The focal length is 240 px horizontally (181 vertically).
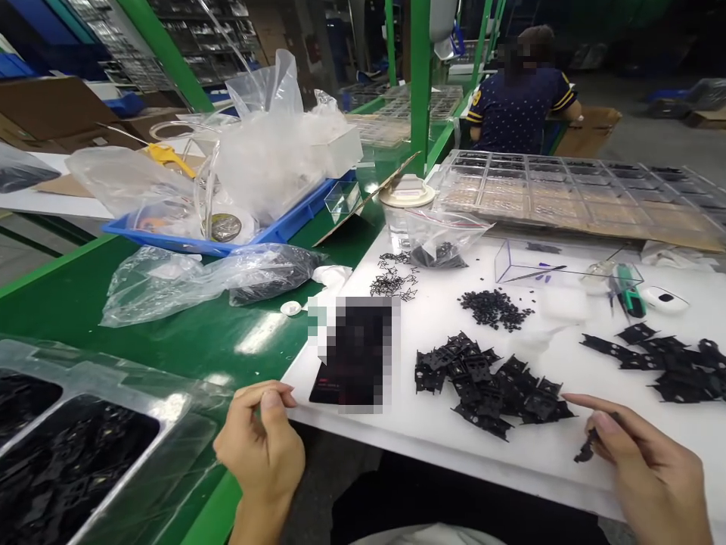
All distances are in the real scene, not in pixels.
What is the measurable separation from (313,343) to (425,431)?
0.177m

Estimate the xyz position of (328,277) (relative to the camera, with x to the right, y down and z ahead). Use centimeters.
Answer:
(-5.9, 1.3, 44.1)

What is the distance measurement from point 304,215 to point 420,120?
41.4 cm

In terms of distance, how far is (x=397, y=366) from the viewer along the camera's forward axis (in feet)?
0.984

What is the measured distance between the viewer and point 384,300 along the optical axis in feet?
1.219

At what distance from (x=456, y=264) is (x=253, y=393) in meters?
0.324

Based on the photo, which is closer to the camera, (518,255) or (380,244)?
(518,255)

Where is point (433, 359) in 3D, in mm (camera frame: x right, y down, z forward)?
(82, 134, 273)

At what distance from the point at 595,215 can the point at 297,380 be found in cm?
56.5

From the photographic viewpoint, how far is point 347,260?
0.557m

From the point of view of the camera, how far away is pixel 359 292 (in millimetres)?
382

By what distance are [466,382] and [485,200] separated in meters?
0.395

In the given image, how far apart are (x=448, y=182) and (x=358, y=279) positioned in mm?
353

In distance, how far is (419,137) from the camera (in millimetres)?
595

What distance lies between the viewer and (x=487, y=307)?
1.064 feet

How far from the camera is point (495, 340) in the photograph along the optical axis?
0.293 metres

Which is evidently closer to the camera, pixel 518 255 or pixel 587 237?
pixel 518 255

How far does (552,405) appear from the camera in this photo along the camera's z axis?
0.749 feet

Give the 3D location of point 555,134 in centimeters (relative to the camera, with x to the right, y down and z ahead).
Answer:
(104.4, -100.1, 118.4)

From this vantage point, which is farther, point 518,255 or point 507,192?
point 507,192

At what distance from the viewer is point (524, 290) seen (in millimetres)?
343
